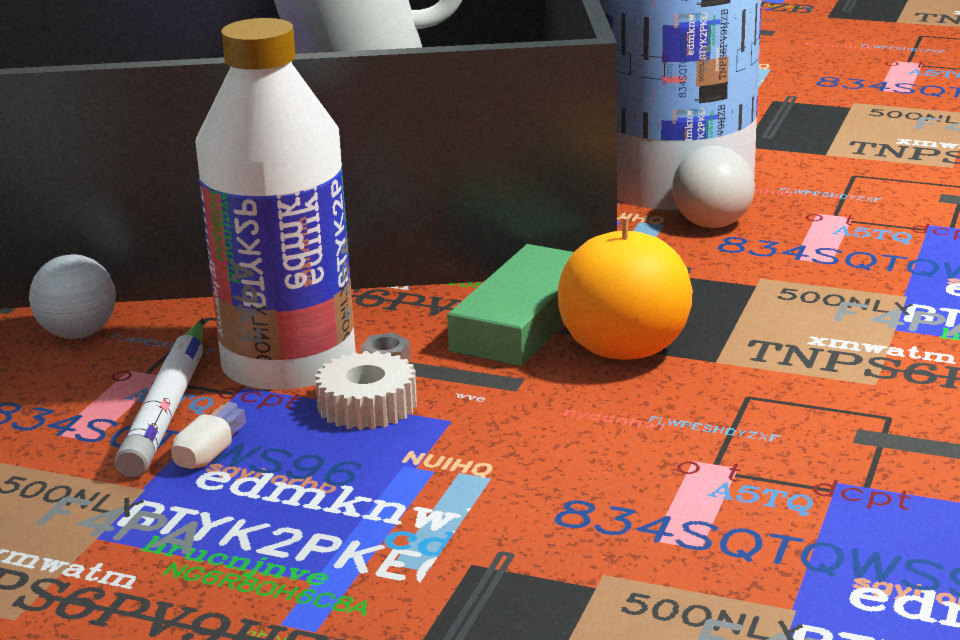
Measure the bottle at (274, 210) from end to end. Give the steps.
True span ≈ 16.3 cm
Opposite edges: (255, 18), (292, 388)
Apparent span = sqrt((292 - 255)^2 + (388 - 18)^2) = 372 px
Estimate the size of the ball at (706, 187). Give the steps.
True span ≈ 4.2 cm
Opposite edges: (672, 187), (754, 187)
Apparent span = 754 - 672 = 82 px
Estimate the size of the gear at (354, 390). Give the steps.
True span ≈ 4.2 cm
Opposite edges: (317, 394), (415, 386)
Apparent span = sqrt((415 - 317)^2 + (394 - 386)^2) = 98 px
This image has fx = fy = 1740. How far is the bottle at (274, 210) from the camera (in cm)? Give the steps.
Depth = focal length * true span / apparent span = 1740 * 16.3 / 372 = 76.2 cm
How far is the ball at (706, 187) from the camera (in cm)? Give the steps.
Depth = focal length * true span / apparent span = 1740 * 4.2 / 82 = 89.1 cm
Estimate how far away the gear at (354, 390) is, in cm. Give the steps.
Depth = focal length * true span / apparent span = 1740 * 4.2 / 98 = 74.6 cm
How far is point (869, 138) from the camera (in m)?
1.024
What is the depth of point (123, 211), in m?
0.839
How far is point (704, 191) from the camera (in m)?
0.891
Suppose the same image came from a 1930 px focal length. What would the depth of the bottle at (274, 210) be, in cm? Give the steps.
Depth = focal length * true span / apparent span = 1930 * 16.3 / 372 = 84.6 cm
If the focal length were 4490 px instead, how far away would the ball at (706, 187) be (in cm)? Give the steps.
Depth = focal length * true span / apparent span = 4490 * 4.2 / 82 = 230.0 cm
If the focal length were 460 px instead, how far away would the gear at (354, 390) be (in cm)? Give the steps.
Depth = focal length * true span / apparent span = 460 * 4.2 / 98 = 19.7 cm
